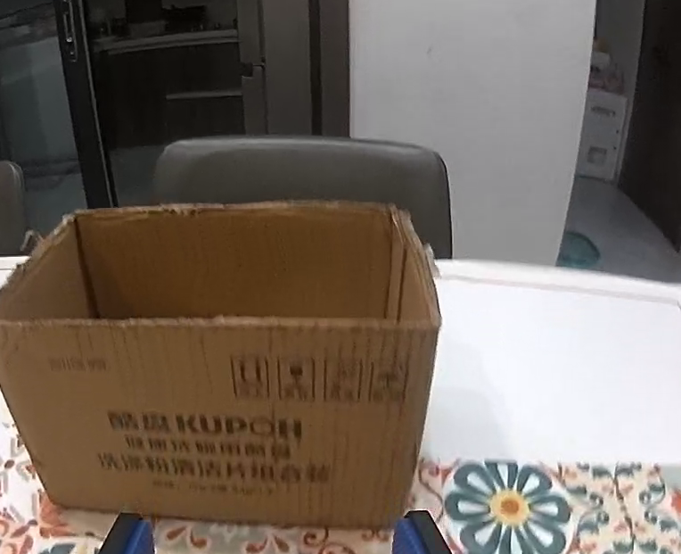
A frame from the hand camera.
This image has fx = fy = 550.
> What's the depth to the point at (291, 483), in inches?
Maybe 11.3 in.
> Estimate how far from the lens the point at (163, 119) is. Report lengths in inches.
That's 130.2 in.
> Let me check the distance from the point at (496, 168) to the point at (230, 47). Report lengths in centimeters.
My estimate is 228.0 cm.
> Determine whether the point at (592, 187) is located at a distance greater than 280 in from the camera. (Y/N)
N.
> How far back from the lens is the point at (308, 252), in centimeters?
Looks like 38.1 cm.
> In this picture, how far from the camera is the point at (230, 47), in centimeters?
The depth is 308.6 cm.
